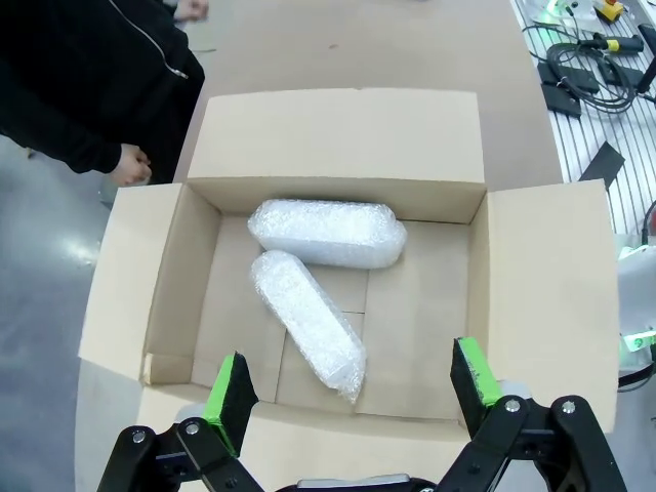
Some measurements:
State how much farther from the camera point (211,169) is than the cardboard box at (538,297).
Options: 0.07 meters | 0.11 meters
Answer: 0.11 meters
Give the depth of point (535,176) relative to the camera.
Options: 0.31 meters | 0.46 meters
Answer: 0.46 meters
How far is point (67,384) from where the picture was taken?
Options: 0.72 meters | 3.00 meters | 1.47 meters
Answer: 1.47 meters
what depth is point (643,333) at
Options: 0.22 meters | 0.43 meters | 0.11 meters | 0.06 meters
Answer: 0.43 meters
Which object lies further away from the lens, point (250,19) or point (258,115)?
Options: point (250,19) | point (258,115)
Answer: point (250,19)
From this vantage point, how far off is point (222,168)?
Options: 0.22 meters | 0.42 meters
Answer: 0.42 meters
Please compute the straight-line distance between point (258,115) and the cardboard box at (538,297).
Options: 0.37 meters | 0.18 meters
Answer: 0.37 meters
